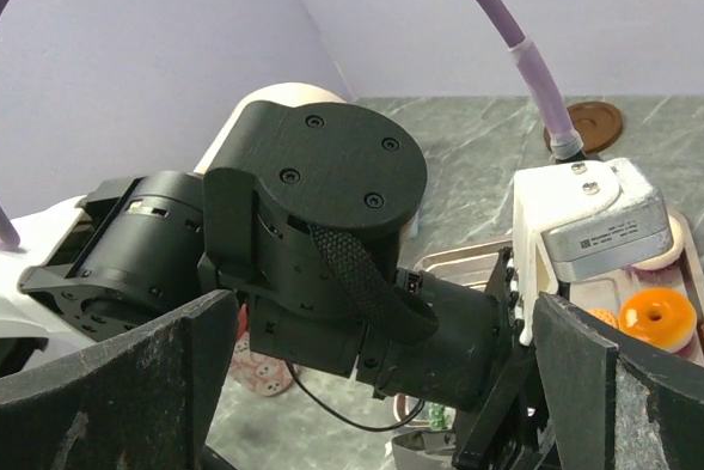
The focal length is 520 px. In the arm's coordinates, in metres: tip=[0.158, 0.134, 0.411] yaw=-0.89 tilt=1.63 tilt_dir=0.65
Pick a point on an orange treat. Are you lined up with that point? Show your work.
Orange treat: pixel (656, 313)
Going straight down, the gripper lands at: (503, 455)
Offset right in the picture ~ 0.108 m
Offset up in the picture ~ 0.213 m
Picture right, in the arm's axes = (cos(yaw), sin(yaw)) = (cos(-0.89), sin(-0.89)) = (0.629, -0.777)
Picture up, in the arm's axes = (-sin(yaw), cos(yaw)) = (0.777, 0.629)
Move = offset right * picture right + offset up * picture up = 0.108 * (0.629, -0.777) + 0.213 * (0.777, 0.629) = (0.233, 0.050) m
Target = tip + move = (0.158, 0.134) + (0.233, 0.050) = (0.391, 0.184) m
Length of the move = sqrt(0.233**2 + 0.050**2) = 0.238 m
Lined up (within 0.02 m)? 0.238 >= 0.02, so no
